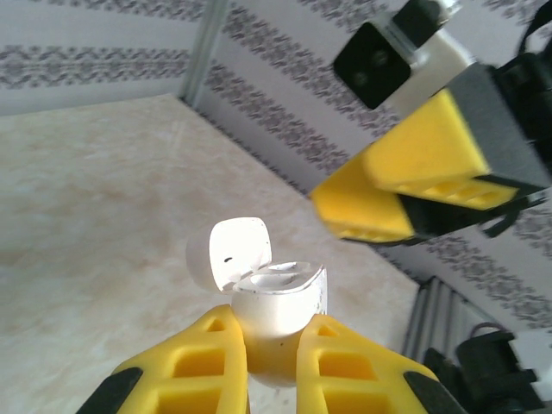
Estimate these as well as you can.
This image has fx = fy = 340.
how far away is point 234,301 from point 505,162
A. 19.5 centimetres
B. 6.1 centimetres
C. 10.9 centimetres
C
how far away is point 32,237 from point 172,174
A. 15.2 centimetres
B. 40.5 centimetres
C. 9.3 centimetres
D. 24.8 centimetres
D
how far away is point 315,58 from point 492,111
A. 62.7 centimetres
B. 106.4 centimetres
A
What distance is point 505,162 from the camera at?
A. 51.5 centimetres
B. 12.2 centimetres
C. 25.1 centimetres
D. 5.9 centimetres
B
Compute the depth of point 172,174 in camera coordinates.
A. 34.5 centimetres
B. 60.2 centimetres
B
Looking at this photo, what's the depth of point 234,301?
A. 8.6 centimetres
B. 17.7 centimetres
A
